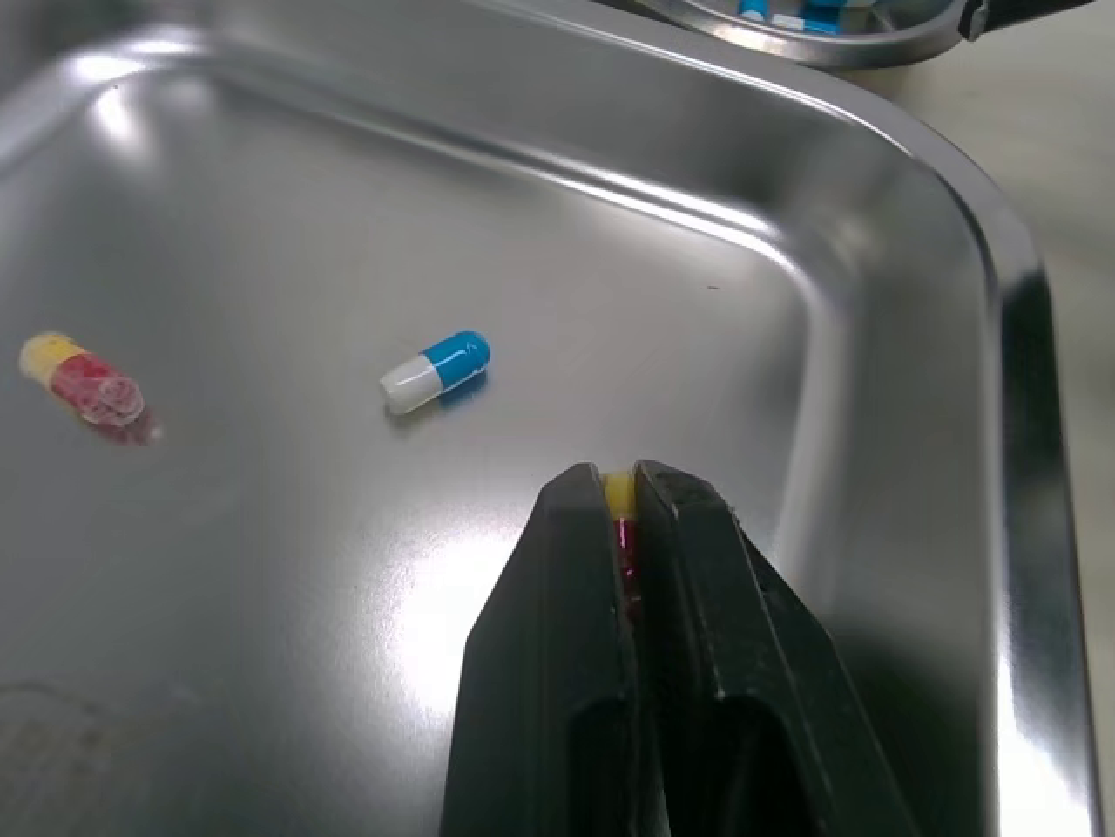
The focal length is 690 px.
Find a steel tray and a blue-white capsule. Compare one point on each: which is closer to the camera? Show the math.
Steel tray: at (725, 269), depth ≈ 13.5 cm
Blue-white capsule: at (459, 358), depth ≈ 10.9 cm
Comparison: 10.9 < 13.5
Answer: blue-white capsule
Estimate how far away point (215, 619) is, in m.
0.090
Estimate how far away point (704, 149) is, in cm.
13.4
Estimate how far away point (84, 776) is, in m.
0.079
